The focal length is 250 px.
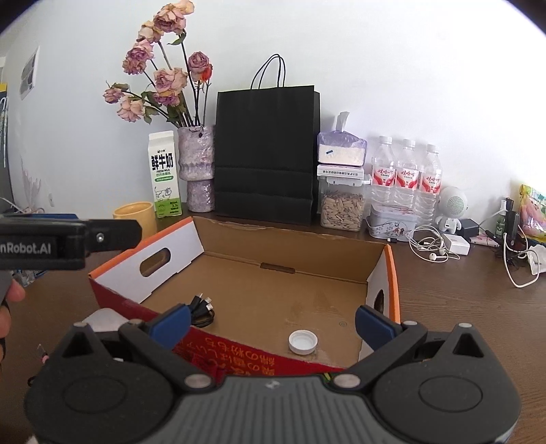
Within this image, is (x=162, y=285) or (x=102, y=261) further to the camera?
(x=102, y=261)

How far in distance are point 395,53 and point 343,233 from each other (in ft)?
1.622

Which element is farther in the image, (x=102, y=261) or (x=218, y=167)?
(x=218, y=167)

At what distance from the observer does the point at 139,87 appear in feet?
2.251

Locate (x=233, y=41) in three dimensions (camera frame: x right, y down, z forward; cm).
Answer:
(-11.8, -59.1, 54.8)

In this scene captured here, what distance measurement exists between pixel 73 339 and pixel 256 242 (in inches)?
13.80

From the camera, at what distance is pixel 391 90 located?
0.497 meters

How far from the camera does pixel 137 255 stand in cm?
31.5

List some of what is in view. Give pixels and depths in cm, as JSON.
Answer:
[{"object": "box", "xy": [392, 270], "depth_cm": 26.8}]

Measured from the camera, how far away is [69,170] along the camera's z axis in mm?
971

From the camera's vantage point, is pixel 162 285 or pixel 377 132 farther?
pixel 377 132

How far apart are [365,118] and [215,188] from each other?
0.428 meters

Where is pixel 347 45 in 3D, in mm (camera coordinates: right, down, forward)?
(187, -513, 478)

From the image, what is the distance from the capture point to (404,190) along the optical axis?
1.807ft

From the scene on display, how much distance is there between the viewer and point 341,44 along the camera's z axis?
0.480 meters

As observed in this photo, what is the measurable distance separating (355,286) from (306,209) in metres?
0.267

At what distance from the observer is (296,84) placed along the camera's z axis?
0.564 metres

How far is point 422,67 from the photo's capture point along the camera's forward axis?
43.9 cm
